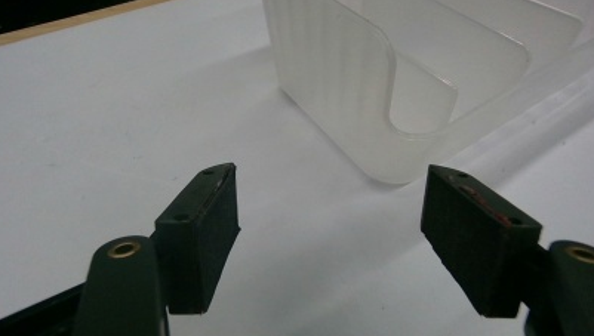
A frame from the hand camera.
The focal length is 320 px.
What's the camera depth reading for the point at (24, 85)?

9.9 inches

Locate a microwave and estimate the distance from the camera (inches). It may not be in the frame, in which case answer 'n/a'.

n/a

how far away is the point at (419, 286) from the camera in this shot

6.0 inches

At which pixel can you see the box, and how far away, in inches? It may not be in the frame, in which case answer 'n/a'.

(369, 102), 5.8 inches

